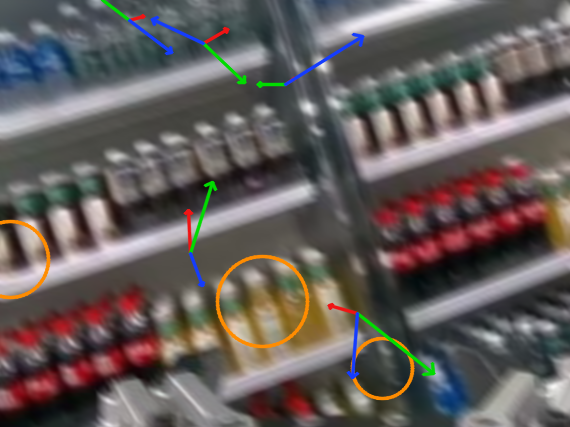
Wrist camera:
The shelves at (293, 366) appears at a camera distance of 1.30 m.
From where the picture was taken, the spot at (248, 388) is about 1.28 m away.
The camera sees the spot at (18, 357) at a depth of 1.27 m.
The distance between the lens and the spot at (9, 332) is 1.38 m.
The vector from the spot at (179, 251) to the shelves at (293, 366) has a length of 0.48 m.
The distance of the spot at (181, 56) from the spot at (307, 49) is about 0.32 m.
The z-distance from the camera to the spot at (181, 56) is 1.40 m.
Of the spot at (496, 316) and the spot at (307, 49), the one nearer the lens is the spot at (307, 49).
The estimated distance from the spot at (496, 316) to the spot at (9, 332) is 1.22 m.
